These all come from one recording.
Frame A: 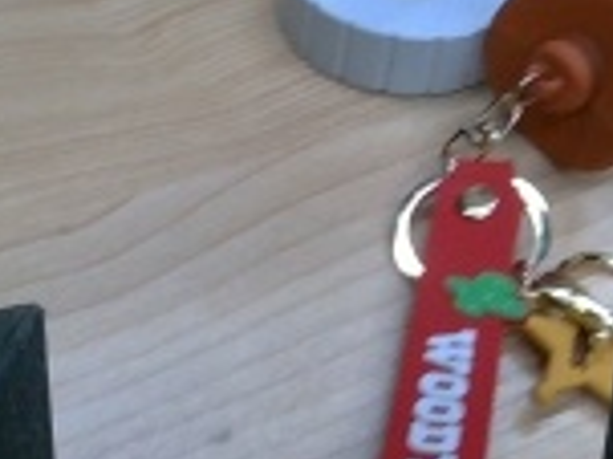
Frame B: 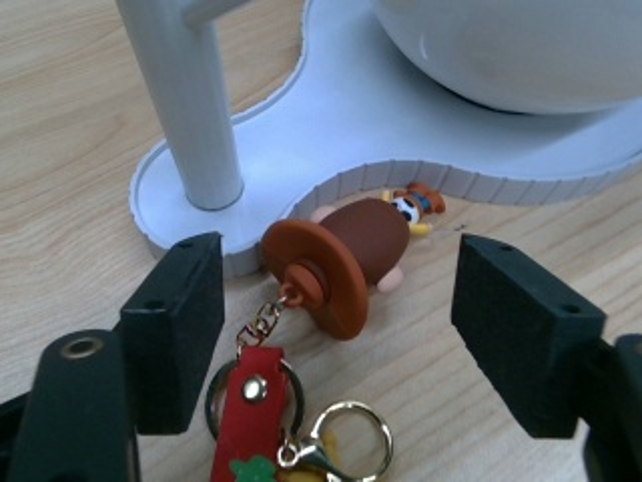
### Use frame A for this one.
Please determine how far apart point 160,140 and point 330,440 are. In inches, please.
3.1

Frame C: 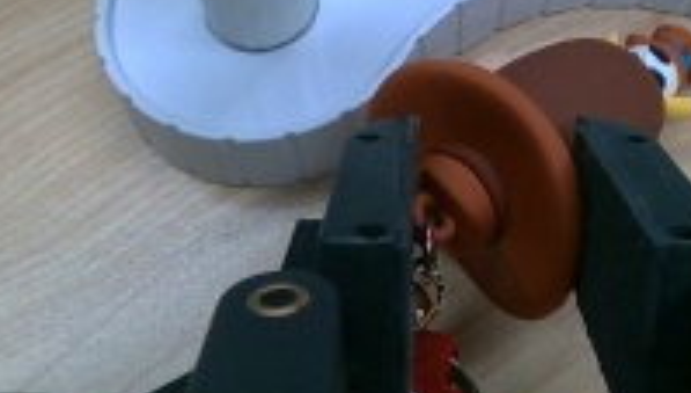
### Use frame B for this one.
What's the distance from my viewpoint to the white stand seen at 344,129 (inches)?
6.7

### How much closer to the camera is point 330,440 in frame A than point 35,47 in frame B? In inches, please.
1.8

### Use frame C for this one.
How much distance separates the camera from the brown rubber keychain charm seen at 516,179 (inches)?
3.4

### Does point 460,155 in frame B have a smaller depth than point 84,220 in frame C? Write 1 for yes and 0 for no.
0

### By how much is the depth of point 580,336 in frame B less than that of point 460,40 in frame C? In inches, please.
2.8

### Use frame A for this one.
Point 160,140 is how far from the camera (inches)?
7.6

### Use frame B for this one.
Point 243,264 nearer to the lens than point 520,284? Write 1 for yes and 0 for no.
0

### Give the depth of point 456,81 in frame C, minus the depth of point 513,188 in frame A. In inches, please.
-3.5

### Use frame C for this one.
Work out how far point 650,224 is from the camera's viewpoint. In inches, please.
2.8

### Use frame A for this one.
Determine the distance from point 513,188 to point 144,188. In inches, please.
2.9

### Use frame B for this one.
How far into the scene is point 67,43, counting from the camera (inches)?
7.9

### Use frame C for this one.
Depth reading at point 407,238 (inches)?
3.0

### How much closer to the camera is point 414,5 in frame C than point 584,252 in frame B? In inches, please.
1.2

